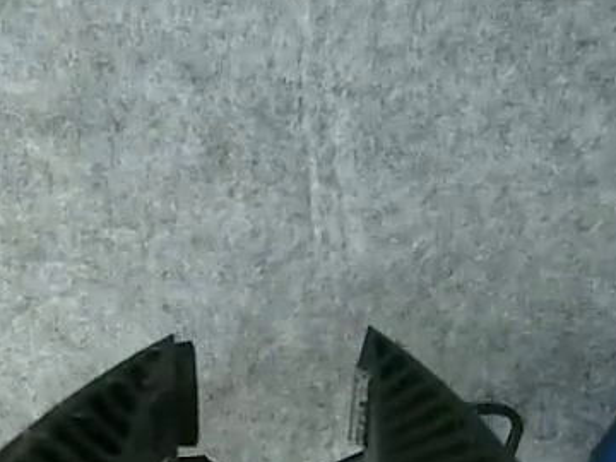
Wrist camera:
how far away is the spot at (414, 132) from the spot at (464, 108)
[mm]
15 mm
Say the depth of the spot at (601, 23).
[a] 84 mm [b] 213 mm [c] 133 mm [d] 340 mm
[b]
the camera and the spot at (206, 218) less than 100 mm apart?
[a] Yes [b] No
[b]
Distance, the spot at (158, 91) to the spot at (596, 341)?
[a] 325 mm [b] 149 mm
[b]
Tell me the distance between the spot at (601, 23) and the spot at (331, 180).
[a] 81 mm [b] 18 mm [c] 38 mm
[a]
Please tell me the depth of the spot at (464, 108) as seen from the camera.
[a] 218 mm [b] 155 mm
[a]
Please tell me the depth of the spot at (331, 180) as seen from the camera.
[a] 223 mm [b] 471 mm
[a]
